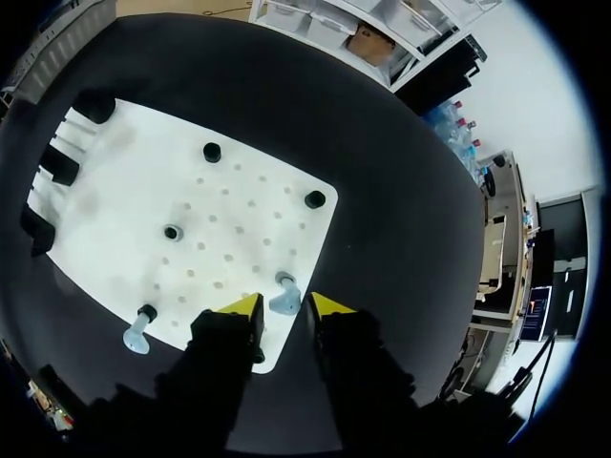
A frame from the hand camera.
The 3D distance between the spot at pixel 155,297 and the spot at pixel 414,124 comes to 34.3 centimetres.
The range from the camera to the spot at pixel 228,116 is 14.3 centimetres.
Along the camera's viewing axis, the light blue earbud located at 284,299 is 10.4 centimetres out.
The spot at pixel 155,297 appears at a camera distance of 10.8 centimetres.
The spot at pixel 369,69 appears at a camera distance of 108.3 centimetres.
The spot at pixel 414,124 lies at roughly 22.0 centimetres from the camera.
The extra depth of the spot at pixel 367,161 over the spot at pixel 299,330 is 3.8 centimetres.
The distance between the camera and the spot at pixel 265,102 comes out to 15.4 centimetres.
